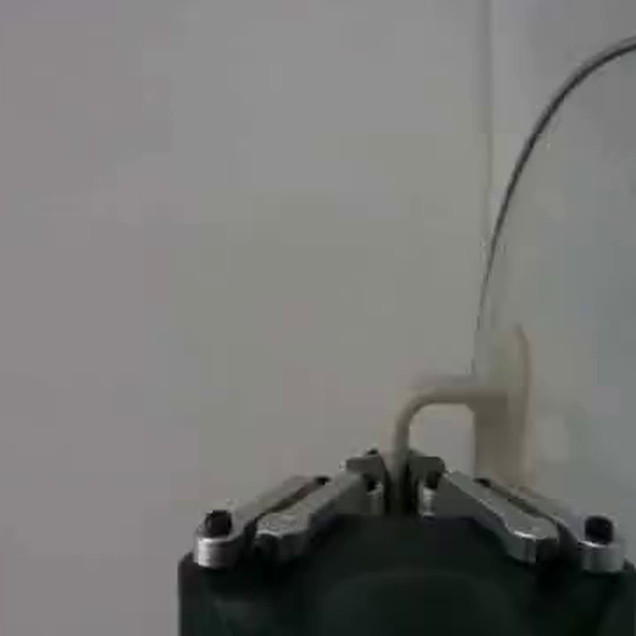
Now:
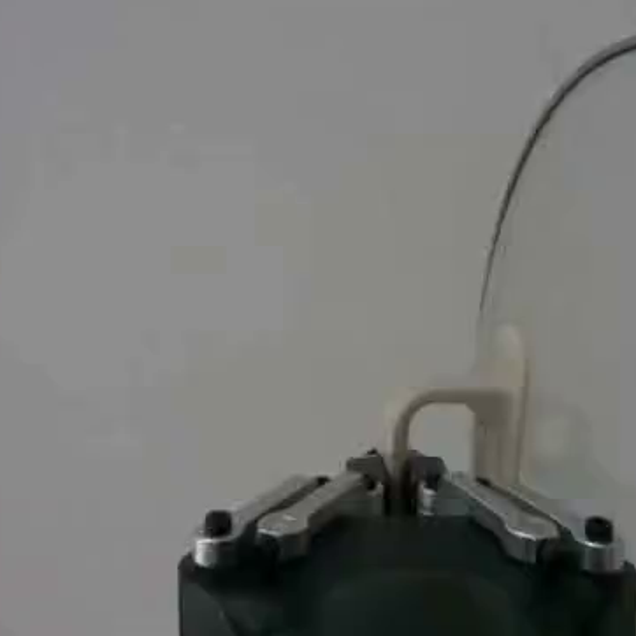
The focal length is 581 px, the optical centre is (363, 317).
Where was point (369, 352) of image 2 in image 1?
[10, 219]
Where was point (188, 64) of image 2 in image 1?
out of view
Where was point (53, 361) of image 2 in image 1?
out of view
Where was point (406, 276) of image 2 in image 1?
[33, 134]
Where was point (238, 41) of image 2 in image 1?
out of view
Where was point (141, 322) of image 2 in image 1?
out of view
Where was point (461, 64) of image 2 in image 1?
out of view
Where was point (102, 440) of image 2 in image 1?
out of view
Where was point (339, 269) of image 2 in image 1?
out of view
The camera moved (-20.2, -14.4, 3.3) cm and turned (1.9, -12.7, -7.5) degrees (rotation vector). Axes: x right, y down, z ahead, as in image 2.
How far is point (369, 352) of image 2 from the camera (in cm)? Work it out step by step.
In image 1: (10, 219)
Lens distortion: small
Corrected for the turn = (10, 219) rotated by (-1.9, 12.7, 7.5) degrees = (181, 214)
Disparity in x = 181 - 369 = -188 px
Pixels from centre = 181 - 363 = -182 px
Depth = (focal length × move right - pixels from centre × move ahead) / disparity = (581 × (-20.2) - (-182) × 3.3) / (-188) = (-11736.2 - (-600.6)) / (-188) = -11135.6 / (-188) = 59.2 cm
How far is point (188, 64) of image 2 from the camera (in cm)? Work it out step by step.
In image 1: out of view, so can't triangulate
Depth by eye ≈ 56.9 cm
